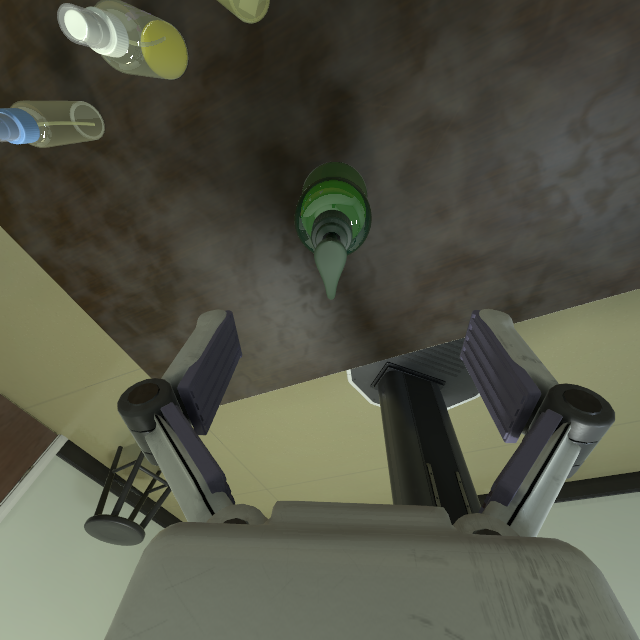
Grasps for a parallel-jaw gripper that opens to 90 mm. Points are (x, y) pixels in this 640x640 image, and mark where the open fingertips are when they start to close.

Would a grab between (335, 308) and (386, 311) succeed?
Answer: No

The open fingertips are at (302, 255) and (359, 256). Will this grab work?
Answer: Yes

